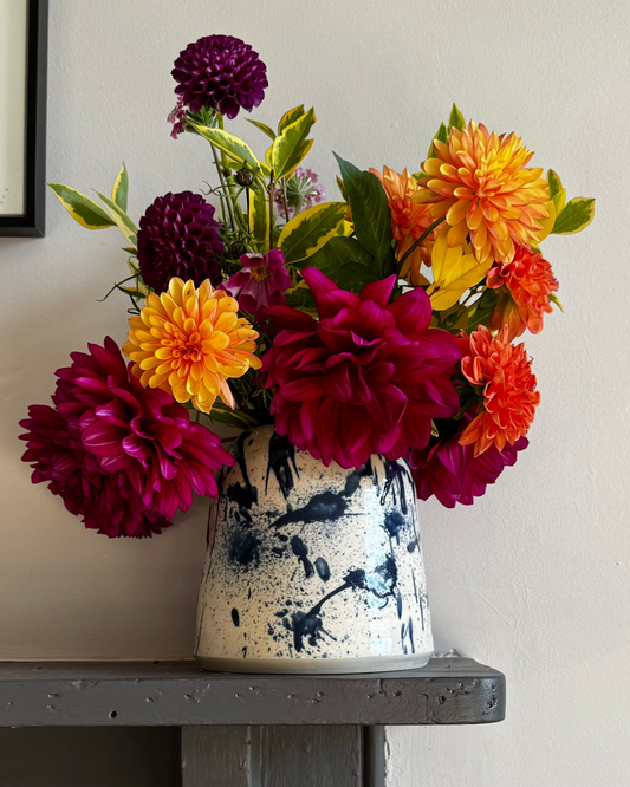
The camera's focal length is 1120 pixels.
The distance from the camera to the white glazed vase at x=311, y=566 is 746 mm.
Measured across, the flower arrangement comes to 390 mm.
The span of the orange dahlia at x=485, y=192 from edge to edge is 88 mm.
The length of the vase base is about 149 mm.
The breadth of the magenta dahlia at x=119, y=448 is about 113 mm.
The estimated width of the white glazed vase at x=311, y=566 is 183 mm.
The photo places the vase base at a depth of 730 mm.
